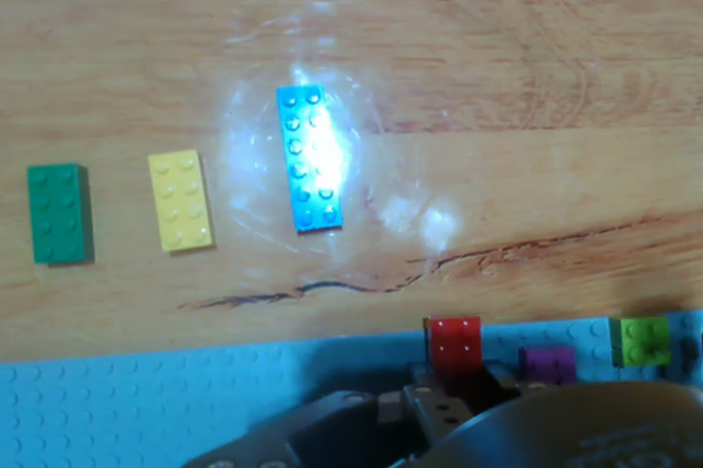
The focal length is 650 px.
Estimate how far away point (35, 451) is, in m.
0.22
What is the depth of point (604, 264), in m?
0.23
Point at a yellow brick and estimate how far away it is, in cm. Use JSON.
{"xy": [179, 192], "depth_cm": 21.5}
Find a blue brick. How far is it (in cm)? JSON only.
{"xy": [312, 149], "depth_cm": 21.7}
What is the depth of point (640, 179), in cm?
23.0
